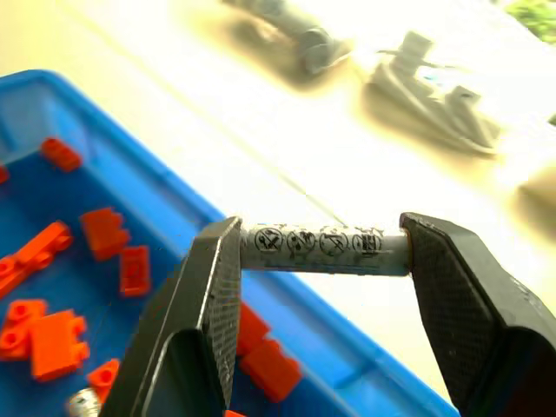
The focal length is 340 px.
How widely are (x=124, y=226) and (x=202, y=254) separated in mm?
167

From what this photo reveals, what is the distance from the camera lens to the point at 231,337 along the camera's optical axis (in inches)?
2.98

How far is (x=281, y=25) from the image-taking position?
0.39m

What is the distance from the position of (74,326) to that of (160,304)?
150 mm

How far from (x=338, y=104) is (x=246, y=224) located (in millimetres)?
319

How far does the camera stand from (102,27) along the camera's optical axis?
1.244ft

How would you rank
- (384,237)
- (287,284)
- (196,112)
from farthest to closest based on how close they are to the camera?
1. (196,112)
2. (287,284)
3. (384,237)

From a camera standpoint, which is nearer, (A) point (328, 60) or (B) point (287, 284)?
(B) point (287, 284)

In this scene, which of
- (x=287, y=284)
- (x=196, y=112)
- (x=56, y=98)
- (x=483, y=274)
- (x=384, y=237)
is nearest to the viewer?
(x=483, y=274)

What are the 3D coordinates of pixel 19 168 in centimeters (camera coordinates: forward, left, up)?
(23.1, 17.3, 2.6)

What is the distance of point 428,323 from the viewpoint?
81 millimetres

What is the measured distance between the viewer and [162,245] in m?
0.22

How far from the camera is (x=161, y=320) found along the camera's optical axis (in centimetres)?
6.1

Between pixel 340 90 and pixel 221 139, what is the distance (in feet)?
0.55

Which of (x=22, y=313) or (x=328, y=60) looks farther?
(x=328, y=60)

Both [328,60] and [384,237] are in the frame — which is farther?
[328,60]

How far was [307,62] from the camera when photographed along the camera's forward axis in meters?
0.40

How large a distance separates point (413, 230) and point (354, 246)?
16 mm

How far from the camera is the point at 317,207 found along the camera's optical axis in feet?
0.95

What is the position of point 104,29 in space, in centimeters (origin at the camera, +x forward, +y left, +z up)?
(37.7, 18.8, 19.8)

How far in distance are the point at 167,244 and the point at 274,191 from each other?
105mm

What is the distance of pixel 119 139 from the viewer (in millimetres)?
206

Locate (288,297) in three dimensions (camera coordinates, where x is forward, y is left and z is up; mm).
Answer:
(177, -8, -46)
